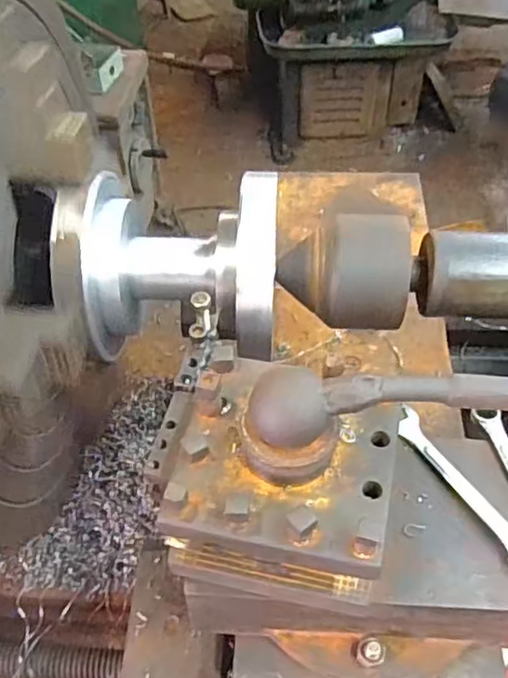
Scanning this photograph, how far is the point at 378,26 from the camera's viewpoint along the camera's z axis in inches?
85.80

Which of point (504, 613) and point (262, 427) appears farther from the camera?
point (504, 613)

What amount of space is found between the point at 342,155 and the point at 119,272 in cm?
205.2

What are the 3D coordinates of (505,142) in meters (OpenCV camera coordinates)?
(0.691, -0.534, 1.853)

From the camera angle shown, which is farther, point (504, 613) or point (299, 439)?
point (504, 613)

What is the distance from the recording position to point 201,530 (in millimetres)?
390

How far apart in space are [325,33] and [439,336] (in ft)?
5.806

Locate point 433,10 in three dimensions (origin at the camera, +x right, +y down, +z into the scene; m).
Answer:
(0.587, -1.073, 2.242)

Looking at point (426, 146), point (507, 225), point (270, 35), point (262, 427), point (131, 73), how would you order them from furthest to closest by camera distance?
point (426, 146) > point (270, 35) > point (131, 73) > point (507, 225) > point (262, 427)

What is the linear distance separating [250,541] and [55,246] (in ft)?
0.913

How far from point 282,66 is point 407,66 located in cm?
43.2

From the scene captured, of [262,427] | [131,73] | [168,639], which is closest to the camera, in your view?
[262,427]

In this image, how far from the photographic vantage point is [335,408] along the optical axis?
0.373 m

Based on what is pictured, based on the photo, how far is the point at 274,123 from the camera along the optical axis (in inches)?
97.26

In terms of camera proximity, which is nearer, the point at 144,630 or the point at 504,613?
the point at 504,613

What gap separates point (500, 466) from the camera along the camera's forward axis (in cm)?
50.2

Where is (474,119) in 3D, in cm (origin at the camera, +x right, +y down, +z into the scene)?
(84.0, -83.2, 258.1)

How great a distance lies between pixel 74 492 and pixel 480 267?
550mm

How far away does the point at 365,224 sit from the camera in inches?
20.98

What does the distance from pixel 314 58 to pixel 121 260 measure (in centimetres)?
194.2

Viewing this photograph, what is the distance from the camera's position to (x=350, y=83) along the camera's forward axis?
2.305 metres

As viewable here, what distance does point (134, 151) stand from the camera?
1.958m

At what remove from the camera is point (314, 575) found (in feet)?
1.393
